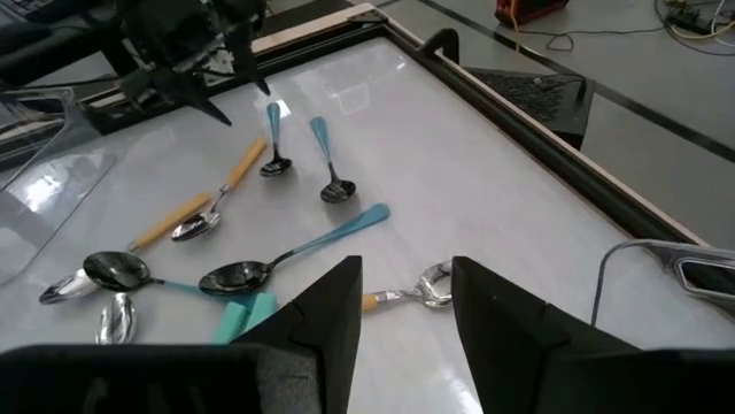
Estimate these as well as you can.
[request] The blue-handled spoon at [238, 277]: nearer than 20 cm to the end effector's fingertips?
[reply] nope
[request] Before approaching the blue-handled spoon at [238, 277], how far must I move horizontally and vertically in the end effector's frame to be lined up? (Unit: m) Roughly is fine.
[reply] left by 0.14 m, down by 0.13 m
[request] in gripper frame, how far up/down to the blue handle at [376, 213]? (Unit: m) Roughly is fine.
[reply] down by 0.09 m
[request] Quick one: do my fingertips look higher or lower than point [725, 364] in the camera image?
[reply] higher
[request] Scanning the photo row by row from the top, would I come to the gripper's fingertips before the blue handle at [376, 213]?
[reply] nope
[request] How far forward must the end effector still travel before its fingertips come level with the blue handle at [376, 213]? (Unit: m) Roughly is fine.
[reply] 0.28 m
